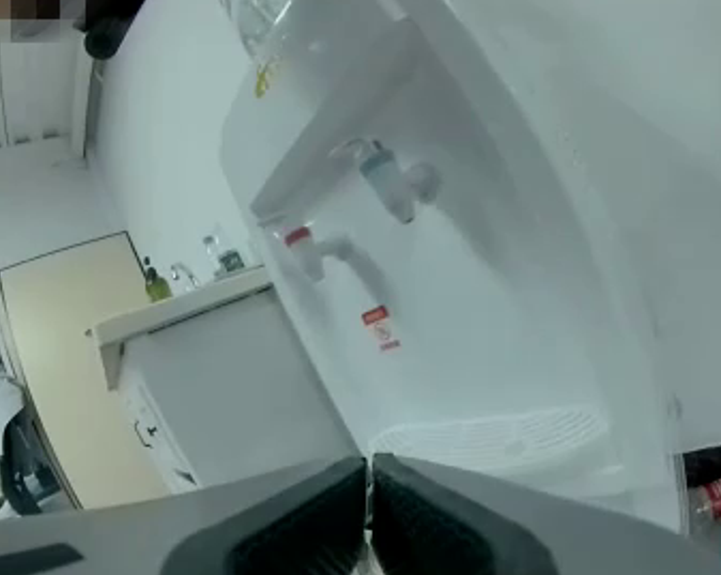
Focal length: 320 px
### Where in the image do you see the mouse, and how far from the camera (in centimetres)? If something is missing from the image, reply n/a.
n/a

### Could you estimate how far the spot at pixel (217, 471) is from the camera, in centimetres?
61.8 cm

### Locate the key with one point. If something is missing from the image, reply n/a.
n/a

### Can you see the dispenser? Write 1 for yes and 0 for no.
1

### Please report how much more distance separates the camera from the spot at pixel (142, 180) than from the spot at pixel (366, 240). Measure in centimetres.
123.9 cm

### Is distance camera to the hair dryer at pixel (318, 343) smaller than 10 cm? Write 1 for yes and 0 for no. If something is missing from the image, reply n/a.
n/a

